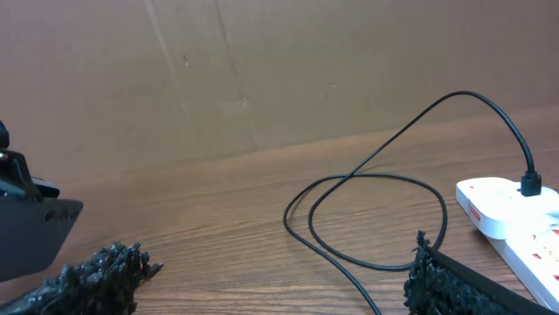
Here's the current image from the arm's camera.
Query: Relative to my fingertips, how far to the side is the black plug near (530, 183) (cm)? Answer in a sentence.
Result: The TCP must translate sideways to align with the black plug near (530, 183), by 22.9 cm right.
Query: Compute the depth of the black plug near (530, 183) in camera coordinates. [cm] Answer in a sentence.
Result: The black plug near (530, 183) has a depth from the camera of 25.5 cm.
